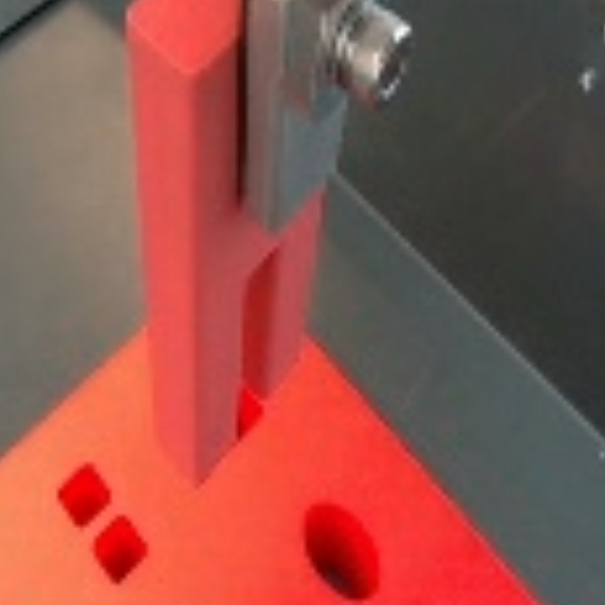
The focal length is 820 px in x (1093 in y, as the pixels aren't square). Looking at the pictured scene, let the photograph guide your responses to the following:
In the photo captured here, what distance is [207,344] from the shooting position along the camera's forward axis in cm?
16.0

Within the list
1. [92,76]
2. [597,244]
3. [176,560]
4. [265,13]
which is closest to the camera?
[265,13]

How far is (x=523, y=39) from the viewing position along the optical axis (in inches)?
16.16

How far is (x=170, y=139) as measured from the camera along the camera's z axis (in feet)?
0.41

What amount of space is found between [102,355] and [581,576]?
254 mm

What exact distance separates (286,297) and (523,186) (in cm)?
27.9

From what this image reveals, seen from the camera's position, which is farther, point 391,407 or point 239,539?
point 391,407

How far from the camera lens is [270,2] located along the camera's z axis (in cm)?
11.5

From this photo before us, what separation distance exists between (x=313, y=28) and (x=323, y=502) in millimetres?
265

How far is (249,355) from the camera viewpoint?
198 mm

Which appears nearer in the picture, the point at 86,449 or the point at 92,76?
the point at 86,449

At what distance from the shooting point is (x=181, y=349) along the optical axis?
0.526 feet

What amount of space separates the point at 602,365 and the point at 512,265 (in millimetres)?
58

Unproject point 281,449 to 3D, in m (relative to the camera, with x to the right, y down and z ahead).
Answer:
(-0.010, 0.049, 0.369)

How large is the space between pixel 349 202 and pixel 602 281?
0.15 metres

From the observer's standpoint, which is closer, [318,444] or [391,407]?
[318,444]

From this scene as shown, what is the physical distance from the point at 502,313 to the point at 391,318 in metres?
0.06

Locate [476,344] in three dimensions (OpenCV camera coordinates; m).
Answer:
(0.094, 0.017, 0.466)

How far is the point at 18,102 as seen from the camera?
51.1cm

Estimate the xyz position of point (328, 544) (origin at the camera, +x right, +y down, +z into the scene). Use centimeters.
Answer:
(1.1, 8.3, 37.8)

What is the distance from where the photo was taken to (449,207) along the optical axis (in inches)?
18.40

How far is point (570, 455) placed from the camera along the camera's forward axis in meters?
0.44

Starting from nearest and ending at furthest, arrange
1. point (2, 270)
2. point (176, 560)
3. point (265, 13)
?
point (265, 13) → point (176, 560) → point (2, 270)
